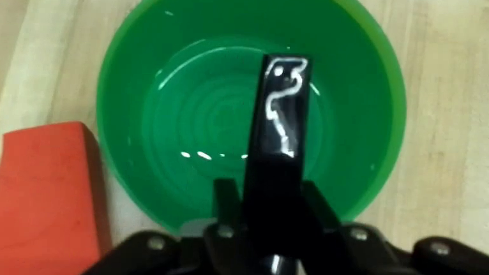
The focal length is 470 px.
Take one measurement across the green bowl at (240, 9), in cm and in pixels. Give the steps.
Real size ≈ 12.3 cm
Opposite edges: (97, 102), (402, 83)
Size in the image = √((402 − 97)² + (102 − 83)²) = 306 px
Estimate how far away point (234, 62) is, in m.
0.227
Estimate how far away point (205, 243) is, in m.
0.121
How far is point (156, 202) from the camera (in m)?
0.195
